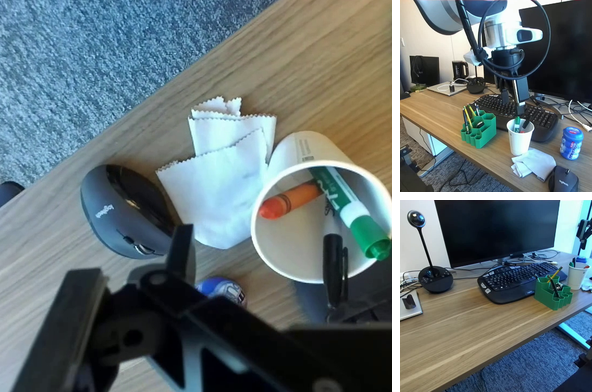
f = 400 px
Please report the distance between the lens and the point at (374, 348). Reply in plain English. Depth: 0.086m.
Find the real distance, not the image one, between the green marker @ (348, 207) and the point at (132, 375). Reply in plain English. Somewhere around 0.366m.
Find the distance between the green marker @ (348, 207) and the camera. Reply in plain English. 0.257m, roughly.
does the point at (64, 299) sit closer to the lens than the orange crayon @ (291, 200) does yes
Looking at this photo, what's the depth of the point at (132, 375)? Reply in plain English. 0.496m from the camera.
